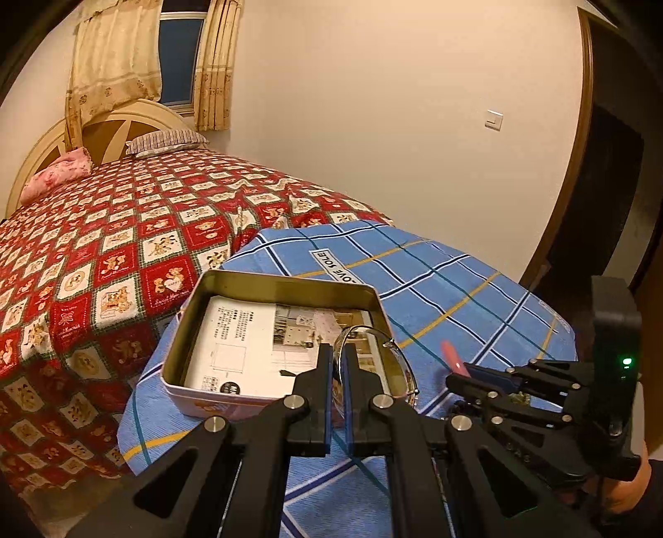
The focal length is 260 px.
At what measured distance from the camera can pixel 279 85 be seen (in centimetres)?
184.5

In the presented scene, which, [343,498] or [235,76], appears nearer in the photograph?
[343,498]

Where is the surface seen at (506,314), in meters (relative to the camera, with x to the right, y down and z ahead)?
(0.286, 0.070, 0.342)

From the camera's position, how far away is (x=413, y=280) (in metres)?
0.39

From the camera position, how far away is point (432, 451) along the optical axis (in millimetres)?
58

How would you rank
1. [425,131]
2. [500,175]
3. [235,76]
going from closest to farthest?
[500,175], [425,131], [235,76]

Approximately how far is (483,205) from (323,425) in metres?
1.38

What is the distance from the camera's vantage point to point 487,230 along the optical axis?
1.16 meters

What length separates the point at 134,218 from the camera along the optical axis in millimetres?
472

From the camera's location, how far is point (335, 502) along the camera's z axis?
0.13 m

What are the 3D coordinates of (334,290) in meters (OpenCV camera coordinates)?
(0.004, 0.025, 0.292)

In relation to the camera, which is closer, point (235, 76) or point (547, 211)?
point (547, 211)

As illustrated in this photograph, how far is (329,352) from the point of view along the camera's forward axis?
109 mm

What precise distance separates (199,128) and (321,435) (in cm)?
231.1

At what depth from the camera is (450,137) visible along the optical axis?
113.1 centimetres

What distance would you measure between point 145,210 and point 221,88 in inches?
71.01

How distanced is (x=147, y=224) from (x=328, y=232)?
387mm
